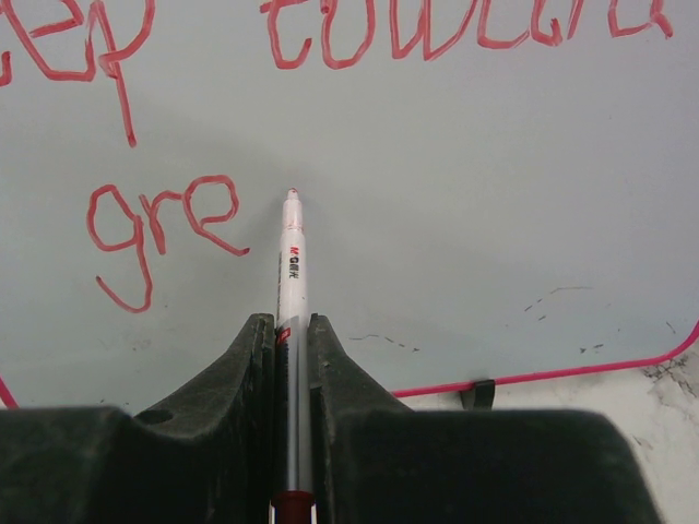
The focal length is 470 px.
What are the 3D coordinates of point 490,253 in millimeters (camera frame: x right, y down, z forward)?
(71, -4, 245)

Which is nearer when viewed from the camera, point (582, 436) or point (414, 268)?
point (582, 436)

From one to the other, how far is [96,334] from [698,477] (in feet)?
1.30

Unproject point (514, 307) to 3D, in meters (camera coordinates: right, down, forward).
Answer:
(0.091, 0.025, 0.270)

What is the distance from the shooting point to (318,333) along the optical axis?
0.403ft

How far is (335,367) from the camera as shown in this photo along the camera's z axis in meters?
0.10

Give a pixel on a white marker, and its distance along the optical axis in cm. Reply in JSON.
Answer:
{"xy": [291, 263], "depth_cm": 16.3}

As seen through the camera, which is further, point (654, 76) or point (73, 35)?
point (654, 76)

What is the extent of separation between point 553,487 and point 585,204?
234 millimetres

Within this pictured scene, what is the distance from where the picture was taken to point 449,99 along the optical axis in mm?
197

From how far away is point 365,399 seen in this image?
8.3 centimetres

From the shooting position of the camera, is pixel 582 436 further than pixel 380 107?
No

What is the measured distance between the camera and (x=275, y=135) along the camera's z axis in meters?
0.19

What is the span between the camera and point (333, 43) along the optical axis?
176 mm

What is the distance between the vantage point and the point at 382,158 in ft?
0.68

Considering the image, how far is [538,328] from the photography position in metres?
0.28

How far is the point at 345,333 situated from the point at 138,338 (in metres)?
0.11

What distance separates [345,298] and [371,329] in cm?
2.7
